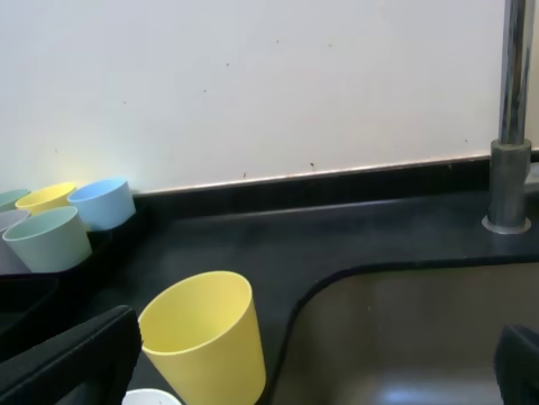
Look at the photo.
Considering only the image's vertical axis, the way the faucet seen at column 519, row 178 lies from the yellow cup seen at column 198, row 321 is up.
To place the yellow cup seen at column 198, row 321 at the faucet seen at column 519, row 178, the robot would have to move it horizontally to the right in the image.
